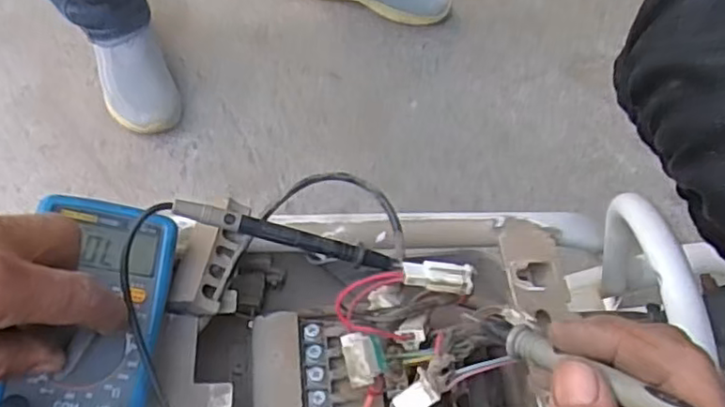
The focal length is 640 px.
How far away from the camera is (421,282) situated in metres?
0.324

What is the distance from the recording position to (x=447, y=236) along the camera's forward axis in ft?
1.297

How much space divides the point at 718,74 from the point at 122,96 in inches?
36.10

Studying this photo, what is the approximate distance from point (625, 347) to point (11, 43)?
1135 mm

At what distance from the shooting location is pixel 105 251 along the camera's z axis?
0.322 meters

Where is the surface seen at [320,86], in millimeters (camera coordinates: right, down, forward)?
(-68, -190, 1031)

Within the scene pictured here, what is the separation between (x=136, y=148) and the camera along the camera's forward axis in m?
0.973

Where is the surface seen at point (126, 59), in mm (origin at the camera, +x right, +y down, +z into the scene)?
(-360, -220, 970)

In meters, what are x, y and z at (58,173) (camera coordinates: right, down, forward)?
(-0.453, -0.044, 0.948)

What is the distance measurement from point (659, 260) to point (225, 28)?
940mm

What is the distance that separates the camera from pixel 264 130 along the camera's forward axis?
994 mm

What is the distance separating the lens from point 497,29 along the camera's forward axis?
3.622 feet

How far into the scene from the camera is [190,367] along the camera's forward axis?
331mm

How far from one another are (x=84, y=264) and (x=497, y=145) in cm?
76.2

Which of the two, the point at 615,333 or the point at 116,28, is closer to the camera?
the point at 615,333

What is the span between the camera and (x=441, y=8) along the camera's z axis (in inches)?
43.02

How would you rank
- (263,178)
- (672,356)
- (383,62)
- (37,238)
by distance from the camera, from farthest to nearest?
1. (383,62)
2. (263,178)
3. (37,238)
4. (672,356)

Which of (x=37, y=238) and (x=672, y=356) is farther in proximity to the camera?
(x=37, y=238)

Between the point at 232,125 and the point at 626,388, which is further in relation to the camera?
the point at 232,125

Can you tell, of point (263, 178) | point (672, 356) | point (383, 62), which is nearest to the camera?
point (672, 356)

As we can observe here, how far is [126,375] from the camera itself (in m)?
0.295

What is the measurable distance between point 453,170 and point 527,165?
0.112 meters

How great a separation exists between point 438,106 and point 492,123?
9.1 centimetres
